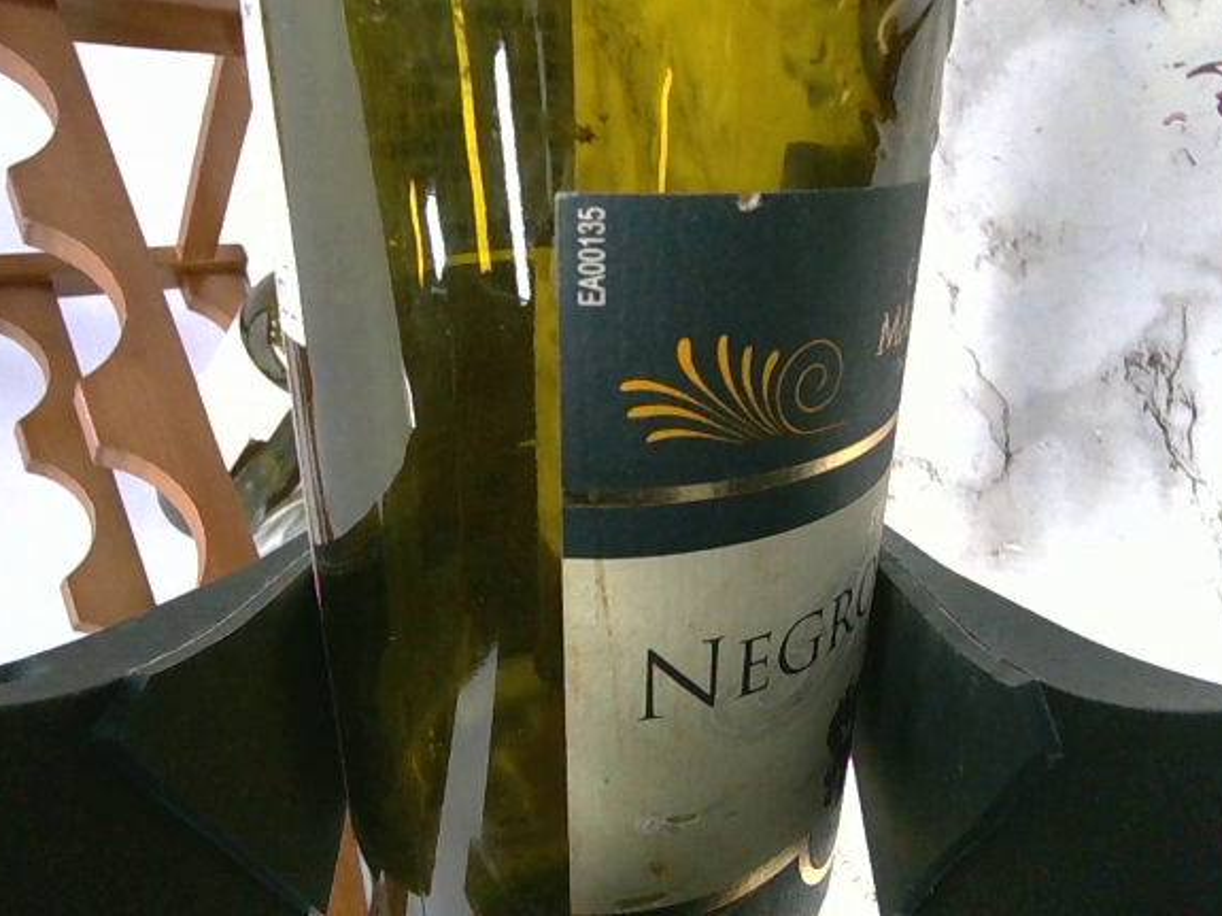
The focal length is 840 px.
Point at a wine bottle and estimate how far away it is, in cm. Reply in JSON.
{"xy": [608, 141], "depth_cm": 6.5}
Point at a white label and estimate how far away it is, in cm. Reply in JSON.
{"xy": [713, 662], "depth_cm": 8.2}
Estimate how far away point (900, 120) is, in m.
0.074
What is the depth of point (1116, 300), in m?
0.184
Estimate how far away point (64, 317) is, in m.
0.539
